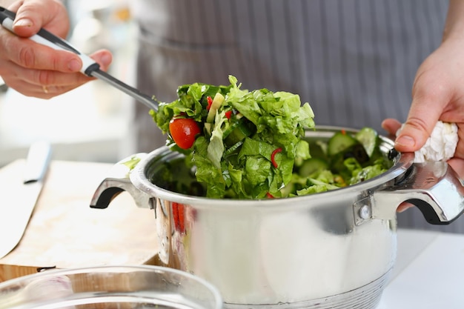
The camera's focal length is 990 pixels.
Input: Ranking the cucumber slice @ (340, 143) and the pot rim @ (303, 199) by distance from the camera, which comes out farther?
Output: the cucumber slice
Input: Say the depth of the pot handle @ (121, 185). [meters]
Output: 0.858 meters
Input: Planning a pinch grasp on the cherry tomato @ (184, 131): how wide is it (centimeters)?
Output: 2.6 centimeters
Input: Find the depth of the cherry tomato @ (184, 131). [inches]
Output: 32.4 inches
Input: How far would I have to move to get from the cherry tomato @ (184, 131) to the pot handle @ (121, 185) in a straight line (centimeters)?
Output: 8.0 centimeters
